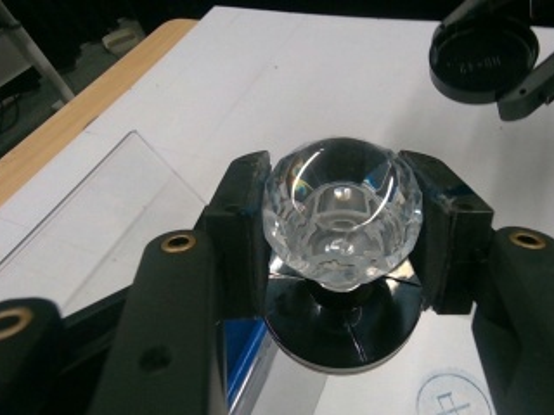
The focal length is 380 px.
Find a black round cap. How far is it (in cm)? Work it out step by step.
Location: (483, 49)
Opposite edges: (430, 59), (535, 59)
Size in pixels = 535 - 430 = 105 px
Physical size: about 5.2 cm
Distance from the camera = focal length * physical size / size in pixels = 380 * 5.2 / 105 = 18.8 cm
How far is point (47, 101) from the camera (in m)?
1.729
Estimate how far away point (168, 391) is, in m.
0.047
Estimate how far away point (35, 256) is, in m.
0.204
